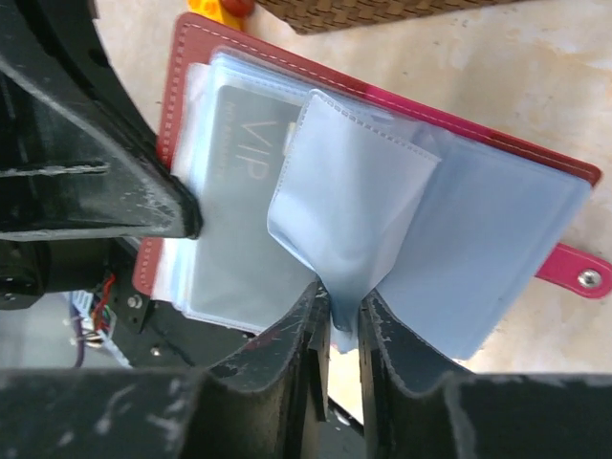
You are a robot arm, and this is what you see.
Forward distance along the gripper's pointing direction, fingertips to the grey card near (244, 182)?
16 millimetres from the fingertips.

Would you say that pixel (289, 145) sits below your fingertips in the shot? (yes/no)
No.

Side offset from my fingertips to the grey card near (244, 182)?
Around 30 millimetres left.

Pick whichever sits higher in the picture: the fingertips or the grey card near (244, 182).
In the picture, the grey card near (244, 182) appears higher than the fingertips.

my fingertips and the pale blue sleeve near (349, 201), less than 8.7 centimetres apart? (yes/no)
Yes

